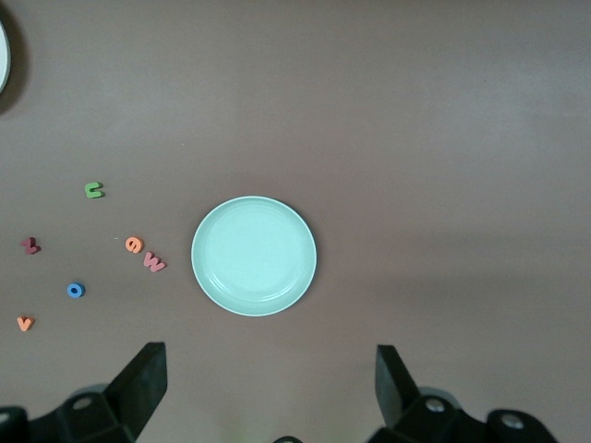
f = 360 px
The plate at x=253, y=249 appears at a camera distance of 585 mm.
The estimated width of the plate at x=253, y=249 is 198 mm.
